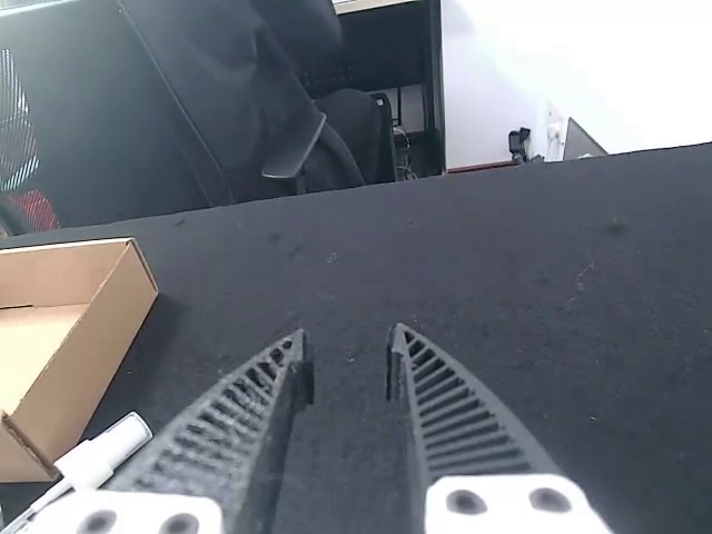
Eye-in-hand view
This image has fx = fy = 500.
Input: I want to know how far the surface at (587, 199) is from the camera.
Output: Around 368 mm
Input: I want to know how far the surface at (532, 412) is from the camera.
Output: Around 246 mm
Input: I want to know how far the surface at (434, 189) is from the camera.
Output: Around 410 mm
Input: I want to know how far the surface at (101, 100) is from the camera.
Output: Around 589 mm
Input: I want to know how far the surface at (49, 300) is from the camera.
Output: Around 371 mm
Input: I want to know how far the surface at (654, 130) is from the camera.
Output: Around 762 mm
